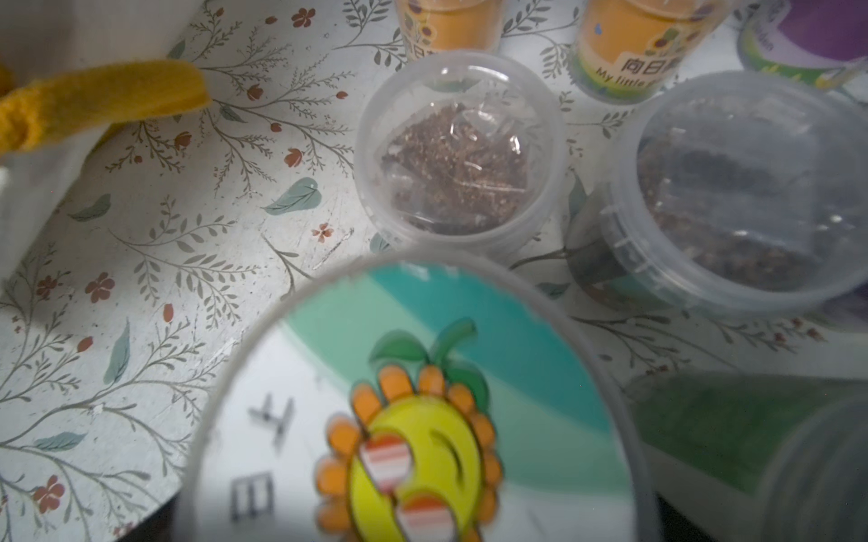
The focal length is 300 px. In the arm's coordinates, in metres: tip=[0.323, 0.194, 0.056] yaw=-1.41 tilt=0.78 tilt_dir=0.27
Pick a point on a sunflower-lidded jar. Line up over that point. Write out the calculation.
Sunflower-lidded jar: at (441, 25)
Spot straight below the gripper: (433, 418)
Error right in the image: about 0.007 m
Error up in the image: about 0.160 m
Image right, in the arm's axes = (cos(yaw), sin(yaw)) = (cos(-1.41), sin(-1.41)) = (0.160, -0.987)
Image up, in the arm's axes = (-sin(yaw), cos(yaw)) = (0.987, 0.160)
Move = error right * image right + error up * image up = 0.007 * (0.160, -0.987) + 0.160 * (0.987, 0.160) = (0.159, 0.019) m
New position = tip + move = (0.323, 0.194) + (0.159, 0.019) = (0.482, 0.213) m
Distance to move = sqrt(0.159^2 + 0.019^2) = 0.160 m
Lined up before moving (within 0.02 m)? 0.160 >= 0.02, so no
